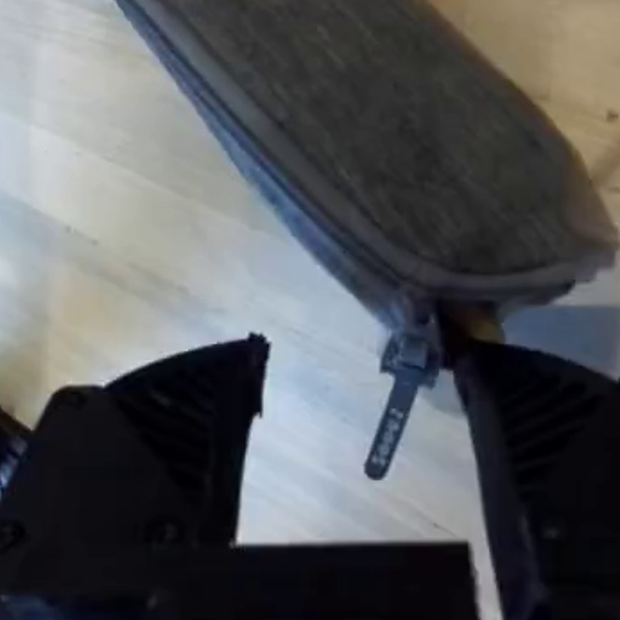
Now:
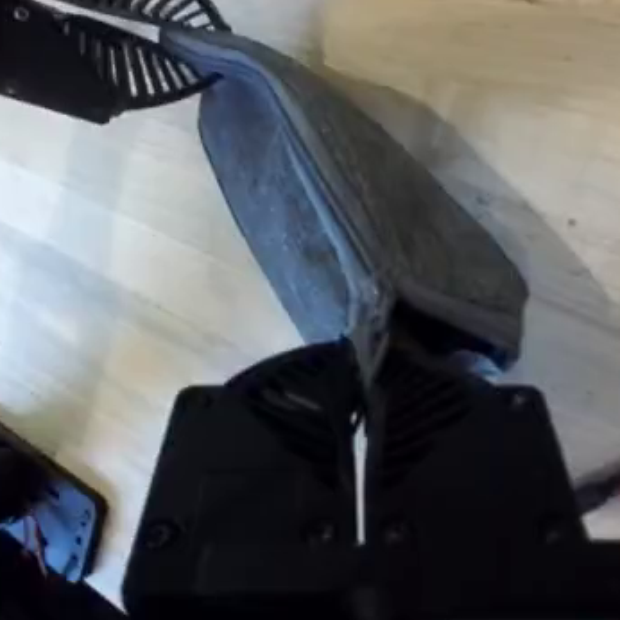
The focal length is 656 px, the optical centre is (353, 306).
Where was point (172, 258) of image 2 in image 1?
[105, 183]
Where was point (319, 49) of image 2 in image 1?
out of view
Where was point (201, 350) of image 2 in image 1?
[149, 296]
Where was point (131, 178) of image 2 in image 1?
[46, 81]
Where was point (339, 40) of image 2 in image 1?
out of view
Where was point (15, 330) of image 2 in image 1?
out of view
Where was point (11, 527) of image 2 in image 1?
out of view
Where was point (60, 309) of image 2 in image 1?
out of view
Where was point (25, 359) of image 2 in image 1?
out of view
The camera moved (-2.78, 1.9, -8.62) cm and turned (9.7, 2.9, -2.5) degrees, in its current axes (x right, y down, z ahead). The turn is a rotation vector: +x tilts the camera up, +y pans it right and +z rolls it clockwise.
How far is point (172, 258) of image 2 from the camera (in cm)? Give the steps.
In image 1: (105, 183)
Lens distortion: small
With the camera's turn undone = (105, 183) rotated by (-9.7, -2.9, 2.5) degrees = (75, 283)
Parallax in x = 75 - 172 = -97 px
Pixels from centre = 75 - 353 = -278 px
Depth = (focal length · move right - pixels from centre · move ahead) / parallax = (656 · (-2.78) - (-278) · (-8.62)) / (-97) = (-1823.68 - 2396.36) / (-97) = -4220.04 / (-97) = 43.5 cm
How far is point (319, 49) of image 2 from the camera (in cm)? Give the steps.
In image 1: out of view, so can't triangulate
Depth ≈ 37.2 cm
